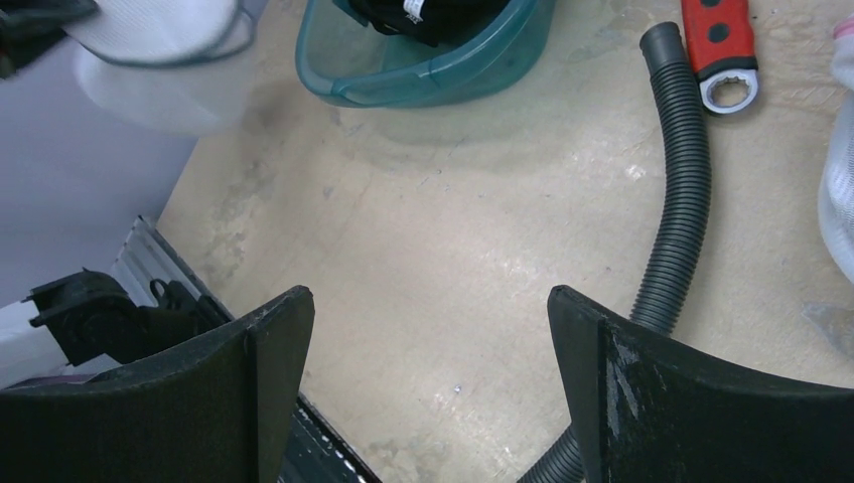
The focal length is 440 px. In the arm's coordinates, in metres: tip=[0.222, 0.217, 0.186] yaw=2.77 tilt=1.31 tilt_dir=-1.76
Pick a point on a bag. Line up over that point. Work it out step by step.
Bag: pixel (434, 20)
Where the gripper would land: (581, 349)
Error right in the picture: about -0.066 m
Error up in the picture: about 0.261 m
Picture right, in the arm's axes = (cos(yaw), sin(yaw)) = (cos(2.77), sin(2.77)) = (-0.932, 0.363)
Picture up, in the arm's axes = (-sin(yaw), cos(yaw)) = (-0.363, -0.932)
Move = error right * picture right + error up * picture up = -0.066 * (-0.932, 0.363) + 0.261 * (-0.363, -0.932) = (-0.033, -0.267) m
New position = tip + move = (0.222, 0.217) + (-0.033, -0.267) = (0.189, -0.050) m
Length of the move = sqrt((-0.033)^2 + (-0.267)^2) = 0.269 m
Lined up to begin with (within 0.02 m)? 0.269 >= 0.02, so no
